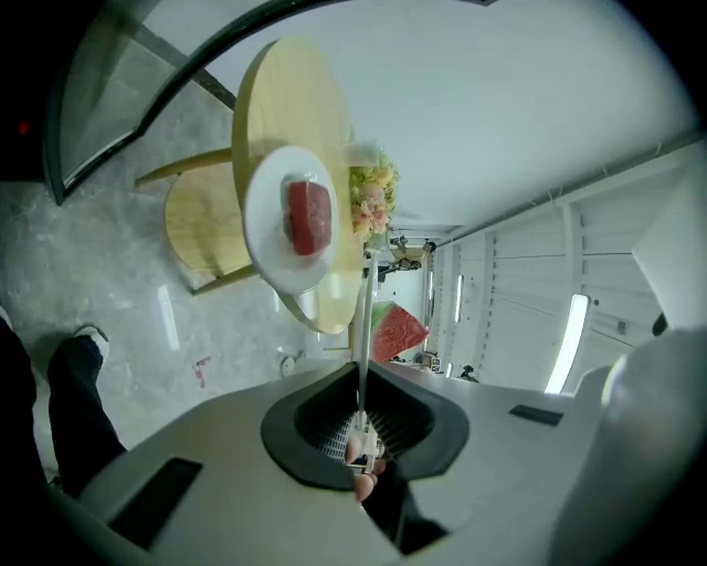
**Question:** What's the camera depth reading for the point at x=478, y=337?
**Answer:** Maybe 2832 mm.

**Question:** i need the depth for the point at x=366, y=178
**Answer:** About 396 mm.

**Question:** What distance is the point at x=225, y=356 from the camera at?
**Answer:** Its depth is about 686 mm.

